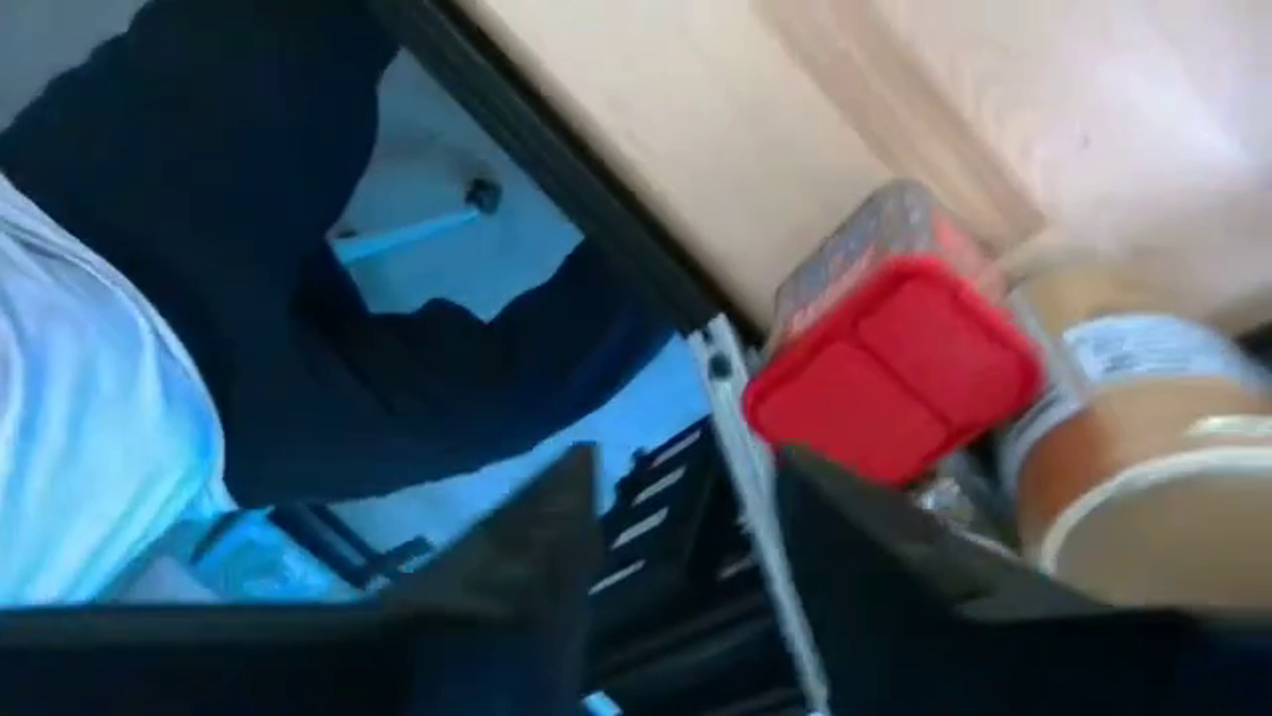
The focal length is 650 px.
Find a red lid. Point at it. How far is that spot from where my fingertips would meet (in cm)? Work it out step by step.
Where the fingertips would meet: at (697, 473), depth ≈ 10.9 cm
Red lid: at (911, 368), depth ≈ 15.5 cm
Ahead = object depth - fingertip depth = 15.5 - 10.9 = 4.6 cm
Right of the fingertips ≈ 5.6 cm
Down from the fingertips ≈ -1.7 cm
Distance = √(ahead² + right² + down²) = √(4.6² + 5.6² + (-1.7)²) = 7.4 cm
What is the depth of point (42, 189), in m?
0.33
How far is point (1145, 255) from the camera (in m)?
0.20
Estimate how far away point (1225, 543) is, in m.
0.12
